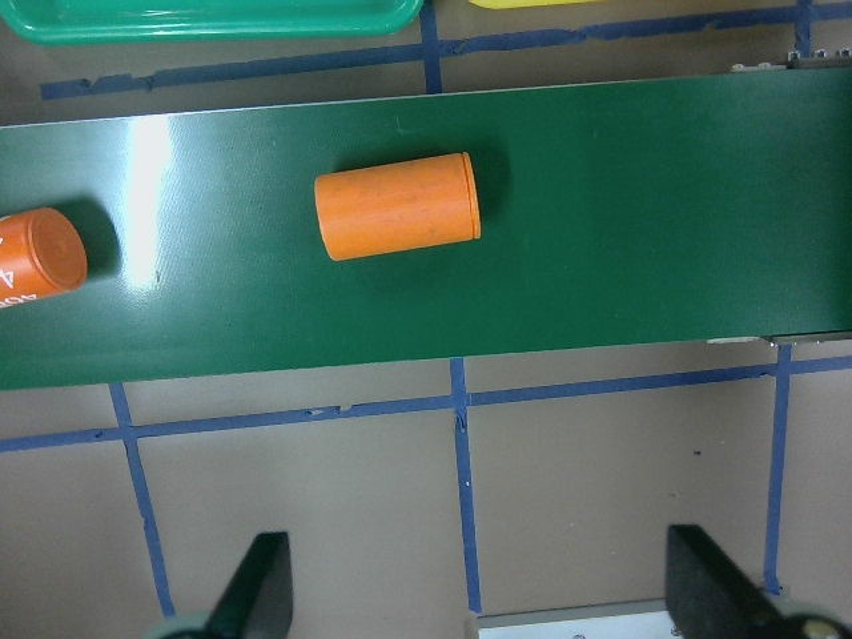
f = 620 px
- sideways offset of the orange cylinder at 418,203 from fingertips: left by 1.8 cm
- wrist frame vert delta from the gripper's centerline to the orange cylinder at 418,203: up by 9.9 cm
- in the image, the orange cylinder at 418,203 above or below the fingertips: above
